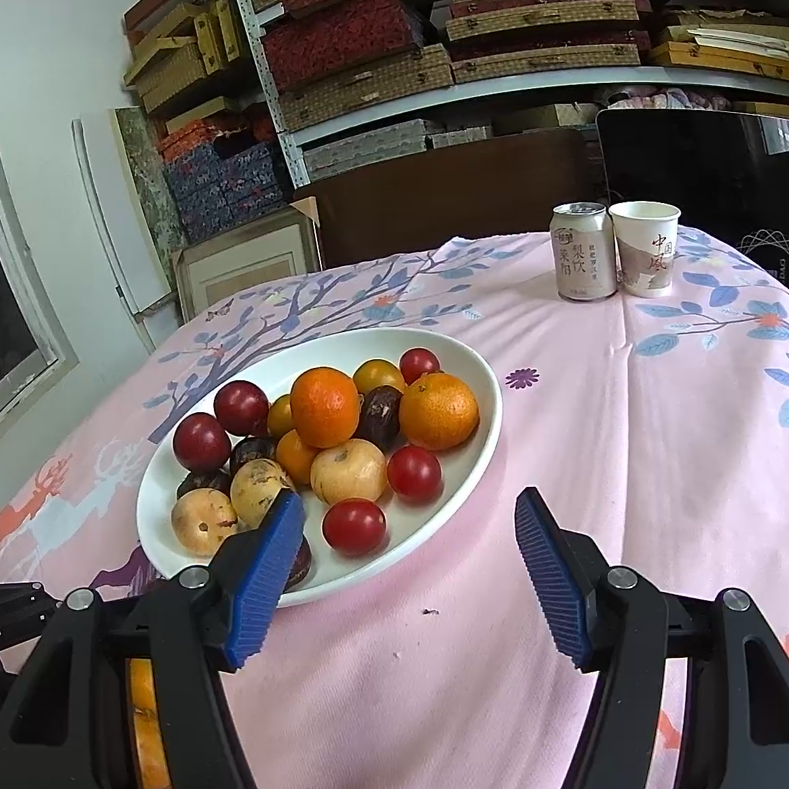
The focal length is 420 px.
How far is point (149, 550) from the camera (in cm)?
19.5
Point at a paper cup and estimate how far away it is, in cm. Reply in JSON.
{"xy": [644, 225], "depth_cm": 31.4}
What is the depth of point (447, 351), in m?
0.306
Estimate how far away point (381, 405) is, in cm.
24.8
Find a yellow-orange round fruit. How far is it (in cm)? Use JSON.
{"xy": [297, 455], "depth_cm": 24.1}
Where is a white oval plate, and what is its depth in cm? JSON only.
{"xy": [345, 351], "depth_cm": 36.2}
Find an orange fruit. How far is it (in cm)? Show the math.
Position in the image: (440, 412)
Opposite edges: (399, 418), (478, 405)
Size in the image = √((478 - 399)² + (418 - 405)²) = 80 px
Actual size ≈ 4.6 cm
Depth = focal length × actual size / size in the image = 420 × 4.6 / 80 = 24.1 cm
